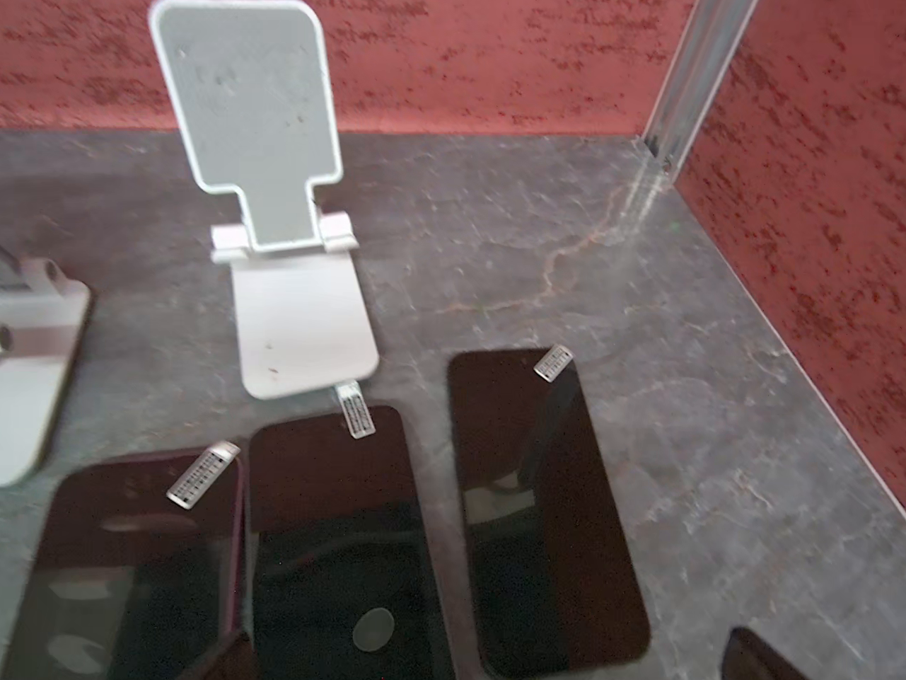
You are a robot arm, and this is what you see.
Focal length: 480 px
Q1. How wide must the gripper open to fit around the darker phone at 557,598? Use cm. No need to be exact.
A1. 7 cm.

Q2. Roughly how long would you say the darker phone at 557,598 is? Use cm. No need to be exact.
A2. 15 cm.

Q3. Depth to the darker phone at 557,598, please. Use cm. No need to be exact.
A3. 20 cm.

